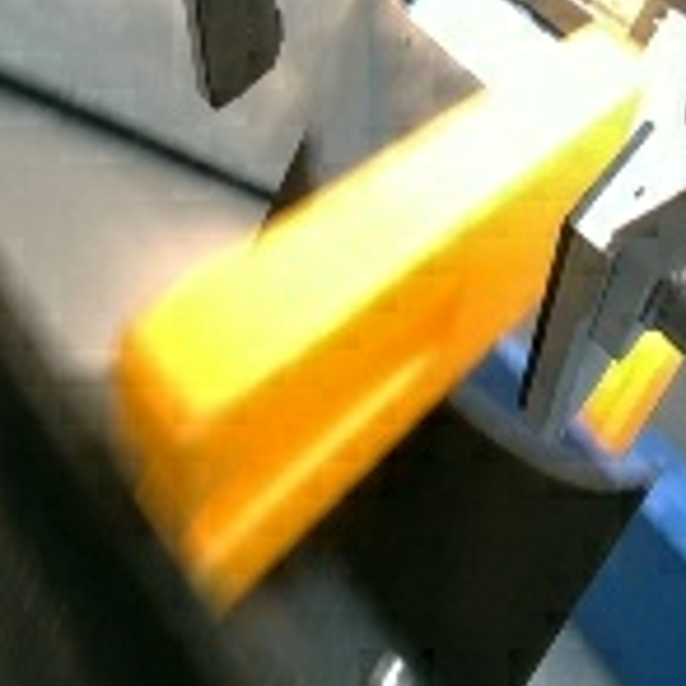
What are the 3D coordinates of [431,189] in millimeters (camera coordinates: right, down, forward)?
(18, -23, 147)

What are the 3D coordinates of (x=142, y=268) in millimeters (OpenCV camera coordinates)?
(-78, -22, 284)

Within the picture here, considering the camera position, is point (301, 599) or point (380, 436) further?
point (301, 599)

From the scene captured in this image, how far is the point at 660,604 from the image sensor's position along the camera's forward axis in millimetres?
288

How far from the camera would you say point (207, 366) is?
11.2 centimetres

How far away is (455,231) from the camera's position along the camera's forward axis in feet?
0.475

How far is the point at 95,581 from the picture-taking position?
140 millimetres

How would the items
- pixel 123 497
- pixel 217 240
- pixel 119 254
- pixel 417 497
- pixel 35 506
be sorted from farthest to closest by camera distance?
1. pixel 217 240
2. pixel 119 254
3. pixel 417 497
4. pixel 35 506
5. pixel 123 497

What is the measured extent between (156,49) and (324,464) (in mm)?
320

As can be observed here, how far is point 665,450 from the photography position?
1.581 ft

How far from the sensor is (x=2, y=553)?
14.2 cm

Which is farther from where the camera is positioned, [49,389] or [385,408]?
[385,408]

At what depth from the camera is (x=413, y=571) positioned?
194mm

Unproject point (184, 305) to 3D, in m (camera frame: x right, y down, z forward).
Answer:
(-0.025, -0.004, 0.117)

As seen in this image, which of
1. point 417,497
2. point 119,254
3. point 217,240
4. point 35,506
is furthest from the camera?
point 217,240

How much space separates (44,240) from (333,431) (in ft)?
0.502

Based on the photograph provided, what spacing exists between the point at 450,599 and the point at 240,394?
0.099 metres

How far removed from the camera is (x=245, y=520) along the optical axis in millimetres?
130

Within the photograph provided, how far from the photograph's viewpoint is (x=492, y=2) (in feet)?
4.054

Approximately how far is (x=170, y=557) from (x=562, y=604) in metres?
0.104

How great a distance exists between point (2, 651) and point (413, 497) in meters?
0.104

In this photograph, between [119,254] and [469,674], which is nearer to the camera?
[469,674]
